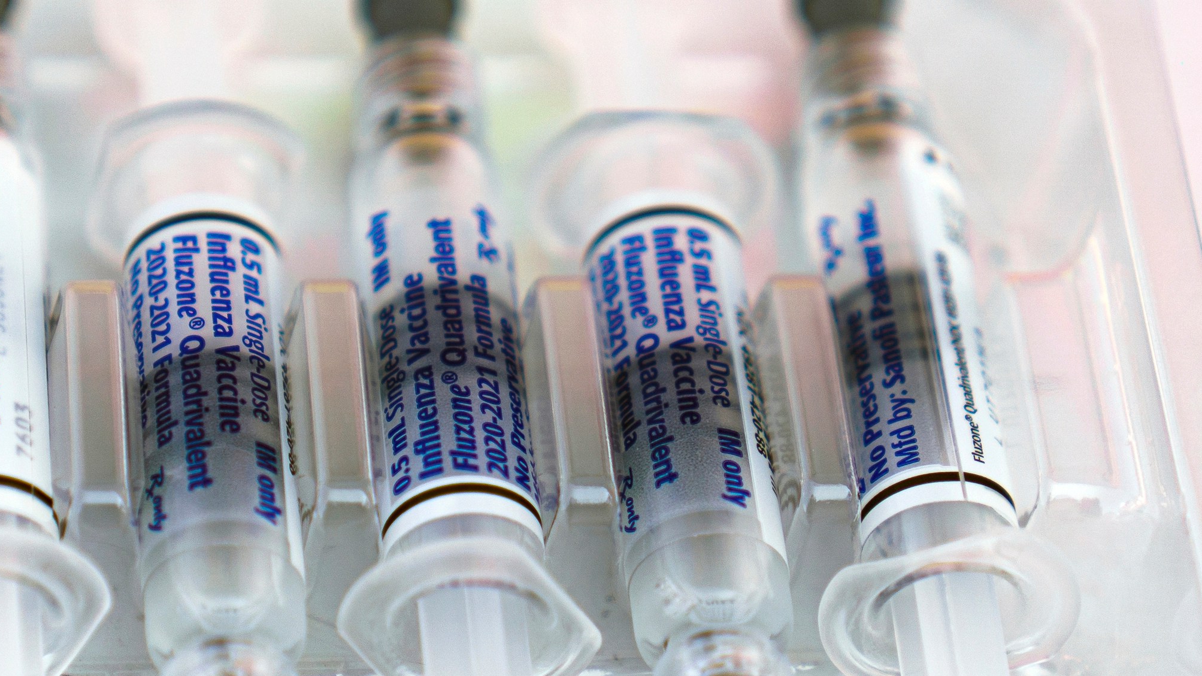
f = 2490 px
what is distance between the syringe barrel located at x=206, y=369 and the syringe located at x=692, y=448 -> Approx. 4.3 cm.
